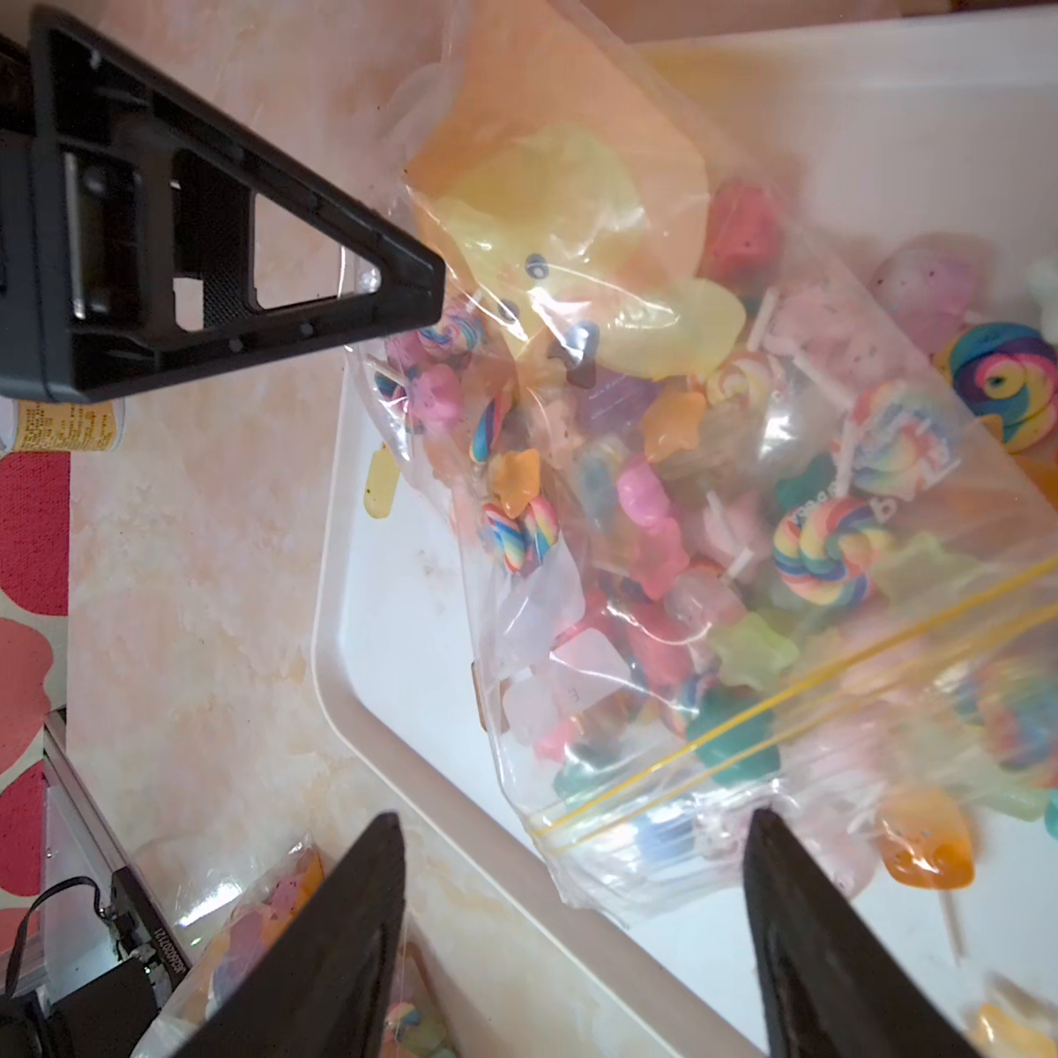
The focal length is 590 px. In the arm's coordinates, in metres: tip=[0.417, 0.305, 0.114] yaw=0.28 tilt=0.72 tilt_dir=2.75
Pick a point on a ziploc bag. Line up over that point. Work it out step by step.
Ziploc bag: at (724, 513)
Going straight down, the gripper lands at: (723, 714)
Gap right in the picture ≈ -0.001 m
Gap up in the picture ≈ 0.048 m
Picture right, in the arm's axes = (cos(yaw), sin(yaw)) = (cos(0.28), sin(0.28)) = (0.961, 0.276)
Picture up, in the arm's axes = (-sin(yaw), cos(yaw)) = (-0.276, 0.961)
Move = gap right × picture right + gap up × picture up = -0.001 × (0.961, 0.276) + 0.048 × (-0.276, 0.961) = (-0.014, 0.046) m
New position = tip + move = (0.417, 0.305) + (-0.014, 0.046) = (0.403, 0.351) m
Length of the move = √((-0.014)² + 0.046²) = 0.048 m
Lined up before moving (within 0.02 m)? 0.048 ≥ 0.02, so no
